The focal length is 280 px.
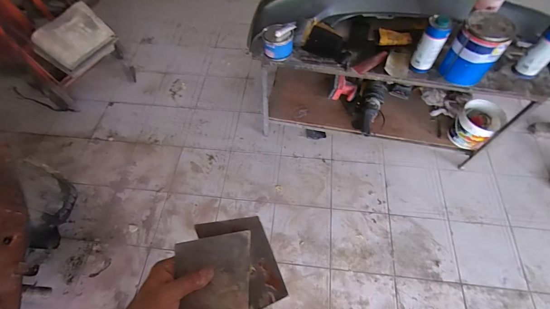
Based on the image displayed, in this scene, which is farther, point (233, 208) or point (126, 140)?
point (126, 140)

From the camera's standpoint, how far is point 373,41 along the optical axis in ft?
3.967

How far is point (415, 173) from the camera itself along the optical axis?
5.049ft

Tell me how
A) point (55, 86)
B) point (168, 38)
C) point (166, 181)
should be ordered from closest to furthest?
point (166, 181)
point (55, 86)
point (168, 38)

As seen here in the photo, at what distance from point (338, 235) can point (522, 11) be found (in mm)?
1294

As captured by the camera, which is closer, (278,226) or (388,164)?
(278,226)

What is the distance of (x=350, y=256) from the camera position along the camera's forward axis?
4.376 ft

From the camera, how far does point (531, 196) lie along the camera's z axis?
1451 millimetres

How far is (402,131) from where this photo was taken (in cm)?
153.5

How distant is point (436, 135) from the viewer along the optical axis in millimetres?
1502

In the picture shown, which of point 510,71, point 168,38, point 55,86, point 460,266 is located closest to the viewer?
point 510,71

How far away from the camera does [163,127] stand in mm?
1746

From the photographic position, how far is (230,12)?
222.9 centimetres

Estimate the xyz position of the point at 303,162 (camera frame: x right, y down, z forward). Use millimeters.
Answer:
(165, 45, 1609)

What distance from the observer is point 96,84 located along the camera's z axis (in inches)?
72.76

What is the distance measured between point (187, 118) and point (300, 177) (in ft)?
2.644

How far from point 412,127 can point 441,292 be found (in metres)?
0.820

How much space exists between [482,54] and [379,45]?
14.53 inches

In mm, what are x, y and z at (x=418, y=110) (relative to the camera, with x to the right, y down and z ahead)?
(816, -251, 1601)

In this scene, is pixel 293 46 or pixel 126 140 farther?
pixel 126 140

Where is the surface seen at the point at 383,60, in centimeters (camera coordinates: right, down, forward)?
(44.3, -38.2, 115.0)

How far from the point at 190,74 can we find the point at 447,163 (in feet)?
5.608

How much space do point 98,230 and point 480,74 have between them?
6.059ft
